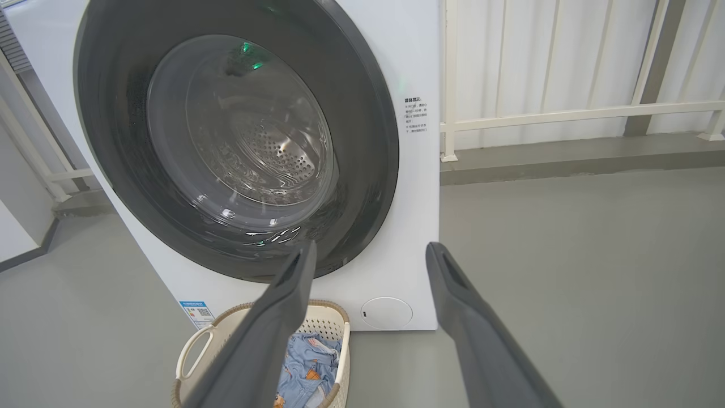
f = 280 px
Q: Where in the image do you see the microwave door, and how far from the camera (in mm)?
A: I'd need a view that shows the microwave door, and this one doesn't.
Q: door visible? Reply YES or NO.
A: YES.
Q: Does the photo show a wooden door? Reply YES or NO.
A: NO.
